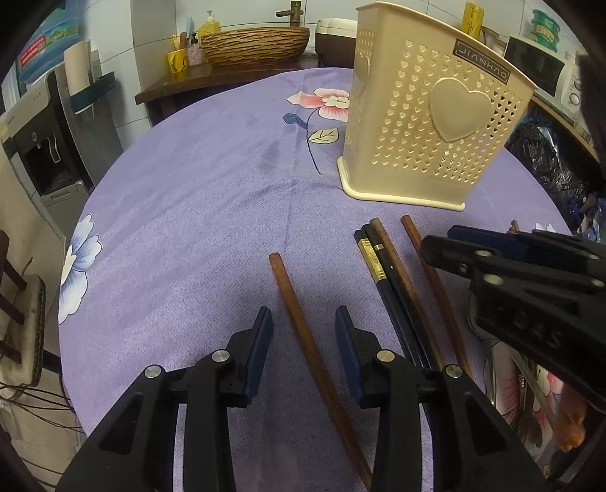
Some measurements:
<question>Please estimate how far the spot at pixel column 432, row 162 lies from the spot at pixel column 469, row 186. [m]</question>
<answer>0.056 m.</answer>
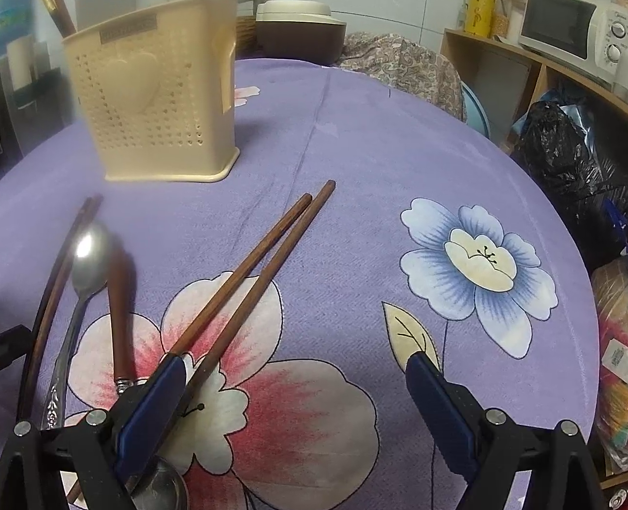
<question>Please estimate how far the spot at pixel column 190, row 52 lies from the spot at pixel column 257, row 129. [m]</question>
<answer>0.159 m.</answer>
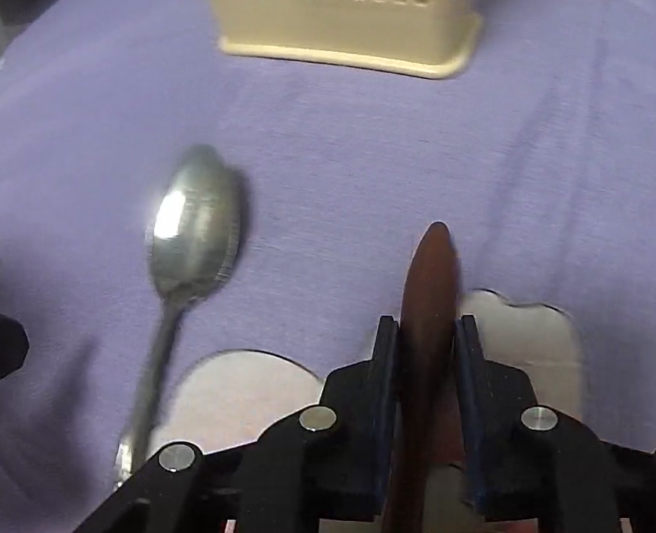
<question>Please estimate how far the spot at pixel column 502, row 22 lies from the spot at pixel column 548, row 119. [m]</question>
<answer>0.077 m.</answer>
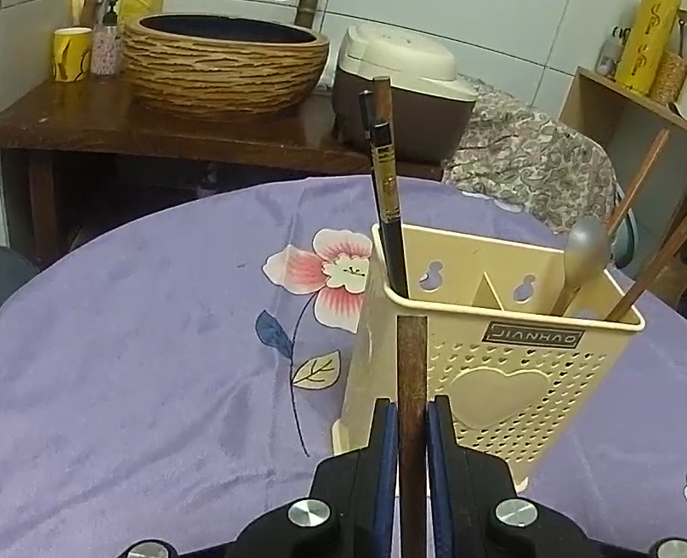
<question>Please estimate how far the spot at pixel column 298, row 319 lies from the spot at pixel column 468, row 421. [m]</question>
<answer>0.200 m.</answer>
